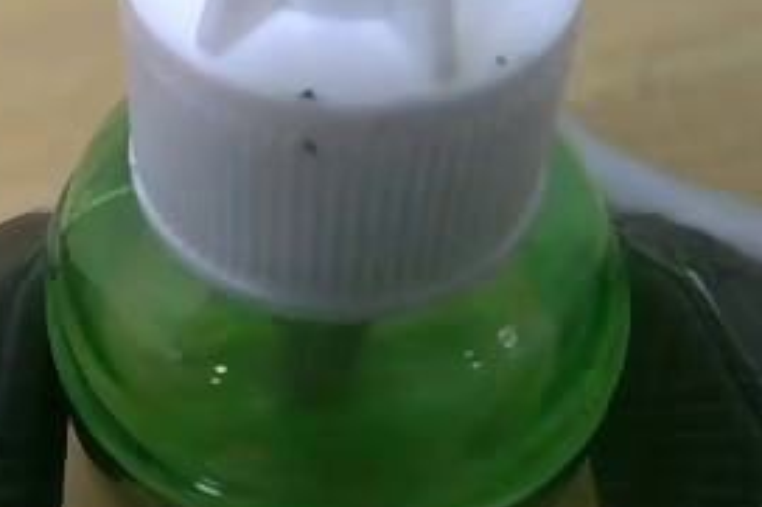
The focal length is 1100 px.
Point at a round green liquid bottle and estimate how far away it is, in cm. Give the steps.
Position in the image: (343, 483)
Opposite edges: (58, 363), (606, 405)
Span in pixels = √((606 − 58)² + (405 − 363)²) = 550 px
Real span ≈ 3.8 cm
Distance = focal length × real span ÷ span in pixels = 1100 × 3.8 ÷ 550 = 7.6 cm
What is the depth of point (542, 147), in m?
0.06
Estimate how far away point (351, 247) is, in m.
0.06
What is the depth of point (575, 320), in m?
0.07
